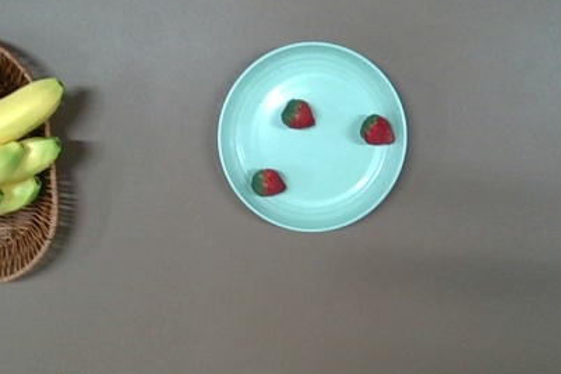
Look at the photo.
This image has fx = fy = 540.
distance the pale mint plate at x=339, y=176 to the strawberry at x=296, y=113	85 millimeters
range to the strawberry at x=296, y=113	561 millimeters
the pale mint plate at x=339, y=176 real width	199 millimeters
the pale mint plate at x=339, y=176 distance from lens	591 millimeters
